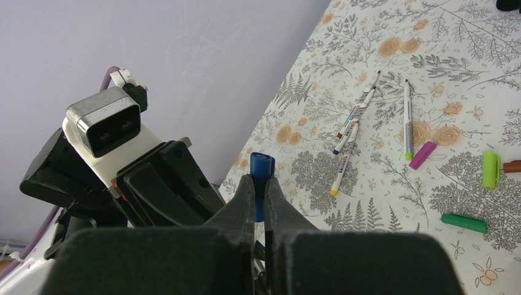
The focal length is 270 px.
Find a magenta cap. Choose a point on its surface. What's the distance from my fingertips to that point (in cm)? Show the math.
Where the fingertips would meet: pixel (261, 181), depth: about 14.9 cm
Magenta cap: pixel (424, 153), depth: about 35.2 cm
Ahead = object depth - fingertip depth = 35.2 - 14.9 = 20.3 cm
Right of the fingertips: about 21.6 cm
Down from the fingertips: about -1.4 cm
Total distance = sqrt(ahead^2 + right^2 + down^2) = sqrt(20.3^2 + 21.6^2 + (-1.4)^2) = 29.7 cm
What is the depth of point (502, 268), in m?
0.264
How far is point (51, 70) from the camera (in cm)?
50.6
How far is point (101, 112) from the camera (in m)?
0.182
